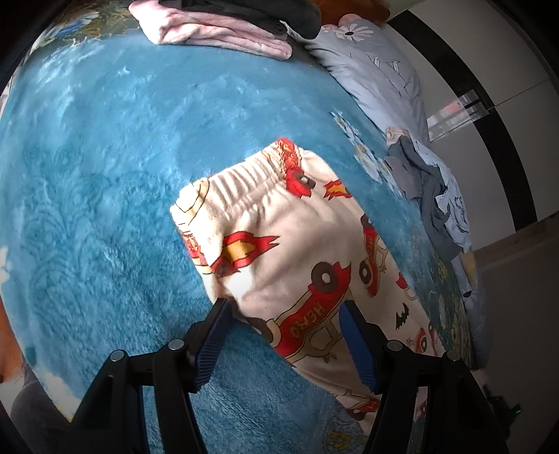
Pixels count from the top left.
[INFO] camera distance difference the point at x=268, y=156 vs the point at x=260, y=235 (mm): 26
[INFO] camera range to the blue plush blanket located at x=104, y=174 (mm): 94
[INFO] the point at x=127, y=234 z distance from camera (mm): 97
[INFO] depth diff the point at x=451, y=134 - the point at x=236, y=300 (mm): 993
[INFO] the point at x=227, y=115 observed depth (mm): 173
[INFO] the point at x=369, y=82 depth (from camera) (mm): 512
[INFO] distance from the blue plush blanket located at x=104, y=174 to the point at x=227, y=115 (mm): 127
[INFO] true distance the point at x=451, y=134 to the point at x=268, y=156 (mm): 1816
